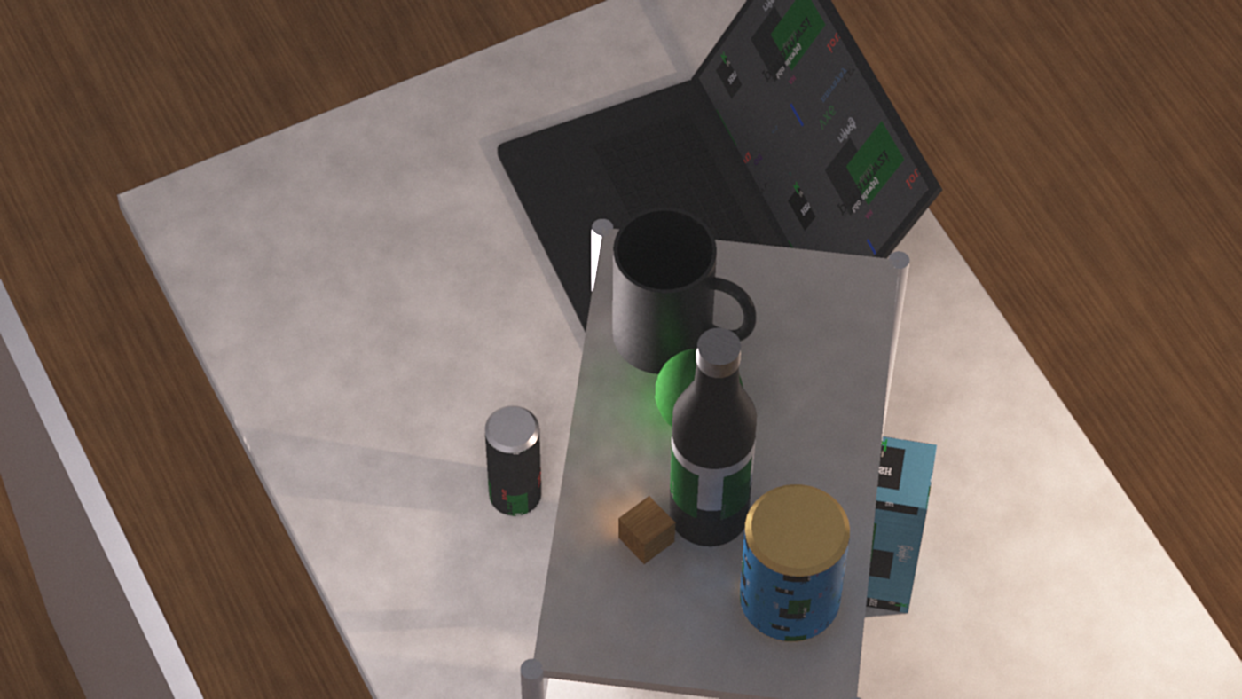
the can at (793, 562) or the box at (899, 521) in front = can
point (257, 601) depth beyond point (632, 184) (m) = 0.66
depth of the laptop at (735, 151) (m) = 3.23
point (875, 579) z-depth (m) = 2.91
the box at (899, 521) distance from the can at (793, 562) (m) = 0.71
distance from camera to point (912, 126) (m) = 4.28
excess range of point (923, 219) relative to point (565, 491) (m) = 0.94
